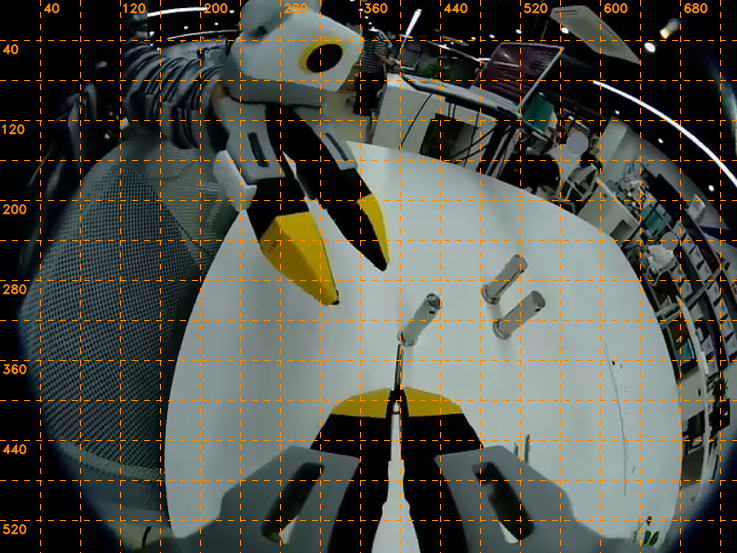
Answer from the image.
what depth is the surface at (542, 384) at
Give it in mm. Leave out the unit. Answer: 216
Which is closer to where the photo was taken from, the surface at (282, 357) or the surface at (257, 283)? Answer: surface at (282, 357)
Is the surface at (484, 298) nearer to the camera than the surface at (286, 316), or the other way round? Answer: surface at (286, 316)
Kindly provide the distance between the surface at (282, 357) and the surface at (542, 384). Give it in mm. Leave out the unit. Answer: 271
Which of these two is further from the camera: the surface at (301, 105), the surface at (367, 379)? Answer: surface at (367, 379)
